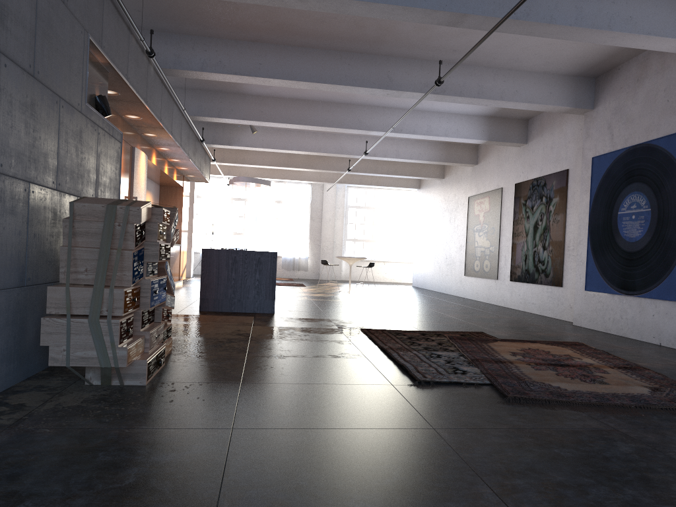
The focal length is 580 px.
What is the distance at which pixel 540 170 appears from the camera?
11537mm

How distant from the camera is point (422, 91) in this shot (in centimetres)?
885

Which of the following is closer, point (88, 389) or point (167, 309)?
point (88, 389)

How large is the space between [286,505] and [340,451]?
66 cm

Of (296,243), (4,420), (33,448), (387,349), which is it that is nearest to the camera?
(33,448)

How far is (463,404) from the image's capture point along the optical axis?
12.7 feet

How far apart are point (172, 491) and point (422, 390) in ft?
7.48

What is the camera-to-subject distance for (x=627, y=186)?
8313mm

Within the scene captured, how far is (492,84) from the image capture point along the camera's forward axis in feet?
29.6

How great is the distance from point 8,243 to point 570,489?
3453mm

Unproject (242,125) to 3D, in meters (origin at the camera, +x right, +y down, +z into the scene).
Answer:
(-2.88, -3.38, 13.99)

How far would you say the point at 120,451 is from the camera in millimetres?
2658

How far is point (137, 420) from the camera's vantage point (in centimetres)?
316

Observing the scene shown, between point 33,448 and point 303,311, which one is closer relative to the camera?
point 33,448

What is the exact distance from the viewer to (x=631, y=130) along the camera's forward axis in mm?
8301

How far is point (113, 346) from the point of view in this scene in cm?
370

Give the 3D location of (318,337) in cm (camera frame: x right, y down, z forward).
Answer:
(-51, 81, 672)

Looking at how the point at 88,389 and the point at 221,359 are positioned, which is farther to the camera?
the point at 221,359

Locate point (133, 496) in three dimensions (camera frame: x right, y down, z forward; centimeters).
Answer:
(-86, 86, 219)

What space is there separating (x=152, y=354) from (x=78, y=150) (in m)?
1.94

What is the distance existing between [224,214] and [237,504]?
20915 mm

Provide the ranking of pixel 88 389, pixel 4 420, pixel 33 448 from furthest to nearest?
pixel 88 389, pixel 4 420, pixel 33 448

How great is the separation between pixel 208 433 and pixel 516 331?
6004mm
